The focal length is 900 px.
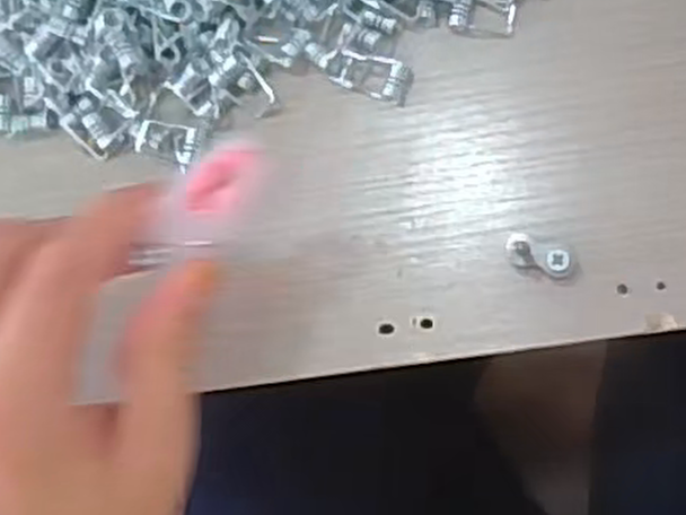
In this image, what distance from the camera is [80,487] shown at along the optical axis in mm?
264

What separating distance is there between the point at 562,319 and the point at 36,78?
0.678ft

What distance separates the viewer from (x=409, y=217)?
0.325 meters

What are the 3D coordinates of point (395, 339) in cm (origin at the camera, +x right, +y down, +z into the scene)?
(1.9, 2.9, 32.0)

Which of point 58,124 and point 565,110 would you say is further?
point 58,124

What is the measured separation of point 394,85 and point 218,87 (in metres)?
0.063

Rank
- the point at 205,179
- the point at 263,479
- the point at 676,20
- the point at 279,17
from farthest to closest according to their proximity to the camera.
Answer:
1. the point at 263,479
2. the point at 279,17
3. the point at 676,20
4. the point at 205,179

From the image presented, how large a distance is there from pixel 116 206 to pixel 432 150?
0.109 metres

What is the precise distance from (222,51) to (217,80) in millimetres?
11

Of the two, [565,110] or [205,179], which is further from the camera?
[565,110]

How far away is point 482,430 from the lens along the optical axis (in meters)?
0.558

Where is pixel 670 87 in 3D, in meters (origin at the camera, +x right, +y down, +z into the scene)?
(0.116, -0.061, 0.305)

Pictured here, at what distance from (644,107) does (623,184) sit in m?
0.029

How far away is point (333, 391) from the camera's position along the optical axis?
1.778ft

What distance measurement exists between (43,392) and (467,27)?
180 millimetres

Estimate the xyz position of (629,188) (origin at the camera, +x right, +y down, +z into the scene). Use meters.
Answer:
(0.100, -0.025, 0.305)

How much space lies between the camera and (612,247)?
303 millimetres

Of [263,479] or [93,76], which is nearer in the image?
[93,76]

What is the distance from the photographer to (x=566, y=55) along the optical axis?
1.035 ft

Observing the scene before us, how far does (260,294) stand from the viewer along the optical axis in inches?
13.19

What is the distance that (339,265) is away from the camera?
331 millimetres

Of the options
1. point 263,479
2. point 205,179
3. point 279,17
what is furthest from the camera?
point 263,479

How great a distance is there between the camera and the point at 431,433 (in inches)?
21.45
